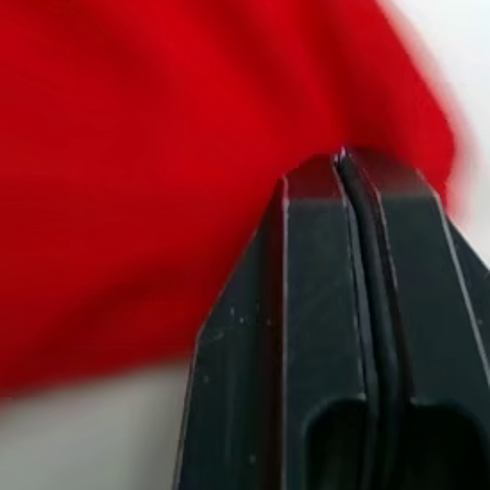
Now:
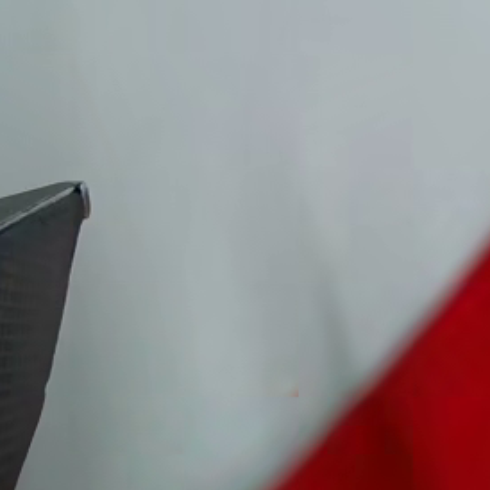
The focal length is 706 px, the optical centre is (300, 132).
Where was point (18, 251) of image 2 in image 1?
on the gripper
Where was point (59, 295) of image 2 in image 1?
on the gripper
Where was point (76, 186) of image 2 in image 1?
on the gripper
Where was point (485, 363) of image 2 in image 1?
out of view
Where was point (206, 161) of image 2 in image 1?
out of view
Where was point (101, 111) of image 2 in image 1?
out of view
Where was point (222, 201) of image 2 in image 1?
out of view
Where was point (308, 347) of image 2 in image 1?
out of view
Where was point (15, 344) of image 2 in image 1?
on the gripper
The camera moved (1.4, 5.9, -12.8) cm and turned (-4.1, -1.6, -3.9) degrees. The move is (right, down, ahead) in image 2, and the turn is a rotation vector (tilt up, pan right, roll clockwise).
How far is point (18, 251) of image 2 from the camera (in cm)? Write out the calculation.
Match in image 1: it moves with the camera, so can't triangulate
Depth by eye ≈ 7.7 cm
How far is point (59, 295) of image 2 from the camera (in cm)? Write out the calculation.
Match in image 1: it moves with the camera, so can't triangulate
Depth by eye ≈ 9.2 cm
